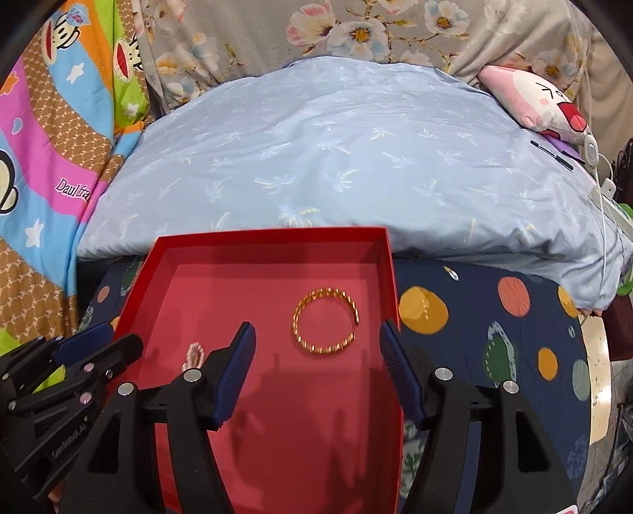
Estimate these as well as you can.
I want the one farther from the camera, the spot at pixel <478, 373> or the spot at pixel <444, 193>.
spot at pixel <444, 193>
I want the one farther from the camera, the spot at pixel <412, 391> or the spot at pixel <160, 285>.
spot at pixel <160, 285>
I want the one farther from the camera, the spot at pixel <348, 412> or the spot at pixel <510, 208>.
spot at pixel <510, 208>
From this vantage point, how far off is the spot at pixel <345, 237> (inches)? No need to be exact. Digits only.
8
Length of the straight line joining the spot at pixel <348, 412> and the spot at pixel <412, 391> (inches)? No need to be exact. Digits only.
4
